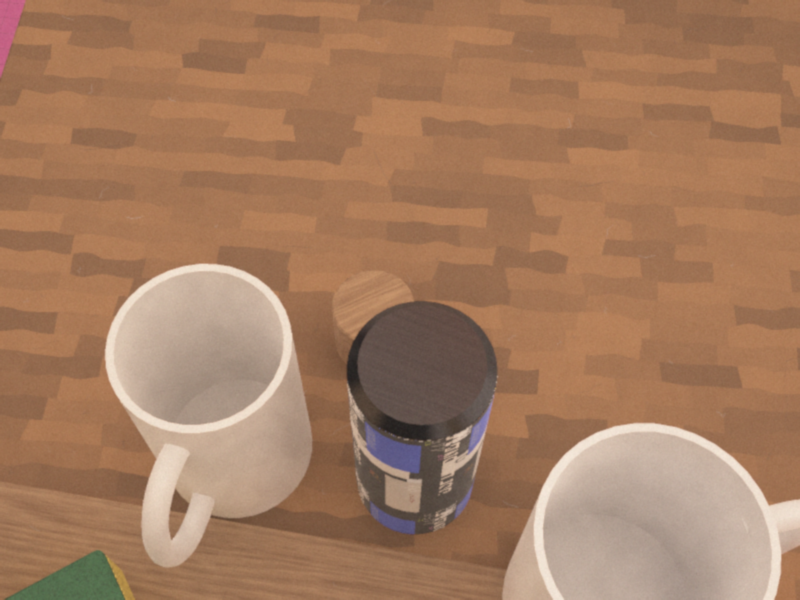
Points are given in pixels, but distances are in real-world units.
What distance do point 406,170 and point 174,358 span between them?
17.5cm

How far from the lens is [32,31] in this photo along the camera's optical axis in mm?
601

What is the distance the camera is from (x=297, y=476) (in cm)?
47.1

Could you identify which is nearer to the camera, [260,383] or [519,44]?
[260,383]

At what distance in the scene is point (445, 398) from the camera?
1.169 ft

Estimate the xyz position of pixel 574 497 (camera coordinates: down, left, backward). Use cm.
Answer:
(8.2, -7.3, -43.6)

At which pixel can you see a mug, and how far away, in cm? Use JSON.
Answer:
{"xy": [205, 375], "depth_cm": 48.5}

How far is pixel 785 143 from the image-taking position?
1.868ft

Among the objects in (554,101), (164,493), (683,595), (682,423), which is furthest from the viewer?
(554,101)

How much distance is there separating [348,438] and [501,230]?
5.41 inches

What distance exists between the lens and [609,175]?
559mm

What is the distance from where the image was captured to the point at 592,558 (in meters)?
0.459

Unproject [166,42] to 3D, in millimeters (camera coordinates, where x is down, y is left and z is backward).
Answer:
(-148, 134, -598)

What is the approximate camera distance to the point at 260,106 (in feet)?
1.896

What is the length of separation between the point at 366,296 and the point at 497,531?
12.2 centimetres

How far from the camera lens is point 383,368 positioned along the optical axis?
1.185 feet

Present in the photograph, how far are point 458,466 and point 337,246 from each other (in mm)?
179
